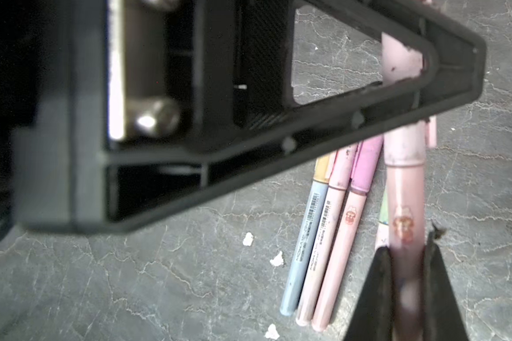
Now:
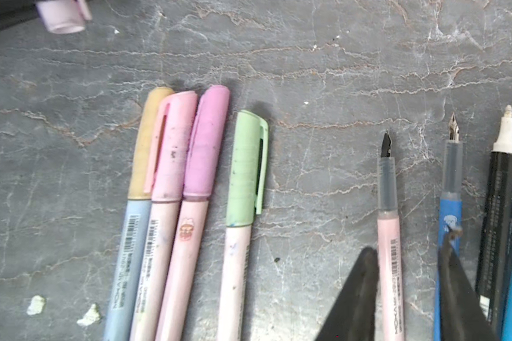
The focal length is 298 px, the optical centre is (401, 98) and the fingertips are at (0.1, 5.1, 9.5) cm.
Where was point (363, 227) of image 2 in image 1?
[493, 258]
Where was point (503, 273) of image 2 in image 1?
out of view
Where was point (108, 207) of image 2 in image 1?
[297, 181]
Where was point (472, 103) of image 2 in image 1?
out of view
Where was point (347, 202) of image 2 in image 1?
[481, 230]
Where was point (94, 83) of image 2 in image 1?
[298, 85]
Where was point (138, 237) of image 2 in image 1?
[317, 211]
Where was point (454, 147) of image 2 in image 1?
out of view
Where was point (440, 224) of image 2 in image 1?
out of view
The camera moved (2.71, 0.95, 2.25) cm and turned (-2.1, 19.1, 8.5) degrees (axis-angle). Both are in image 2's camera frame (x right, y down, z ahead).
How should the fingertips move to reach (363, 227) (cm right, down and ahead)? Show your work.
Match in image 1: (493, 258)
Lens distortion: small
Without the rotation = (493, 258) rotated by (2.1, -19.1, -8.5) degrees = (411, 229)
Disparity in x = 411 - 363 = 48 px
Pixels from centre = 411 - 401 = 10 px
Depth = (focal length · move right - pixels from centre · move ahead) / disparity = (298 · 2.71 - 10 · 2.25) / 48 = (807.58 - 22.5) / 48 = 785.08 / 48 = 16.4 cm
Right of the camera ≈ -2.1 cm
Down from the camera ≈ 6.6 cm
From the fingertips = (right, down, depth) - fingertips = (-2.1, 6.6, 16.4) - (0.1, 5.1, 9.5) = (-2.2, 1.5, 6.9) cm
Would closing now pinch that exact spot? no
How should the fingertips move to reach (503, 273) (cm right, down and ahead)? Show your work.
Match in image 1: out of view, so can't triangulate
Depth ≈ 15.0 cm
Right of the camera ≈ 5.1 cm
Down from the camera ≈ 8.2 cm
From the fingertips = (right, down, depth) - fingertips = (5.1, 8.2, 15.0) - (0.1, 5.1, 9.5) = (5.0, 3.1, 5.5) cm
Would closing now pinch that exact spot? no
